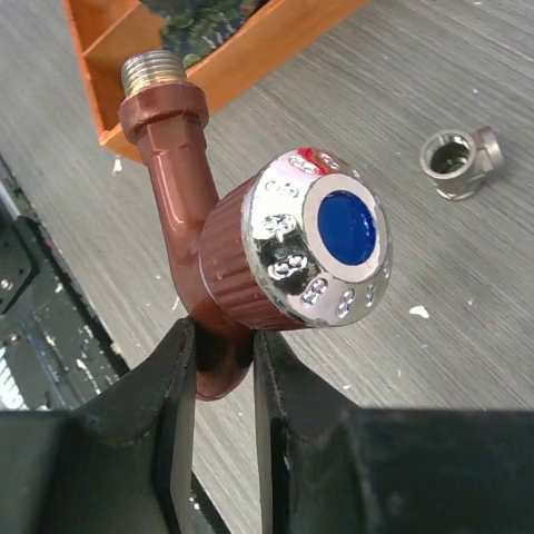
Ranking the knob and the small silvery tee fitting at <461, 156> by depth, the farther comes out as the small silvery tee fitting.
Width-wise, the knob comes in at 0.041 metres.
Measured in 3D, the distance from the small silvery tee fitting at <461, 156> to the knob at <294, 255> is 0.193 metres.
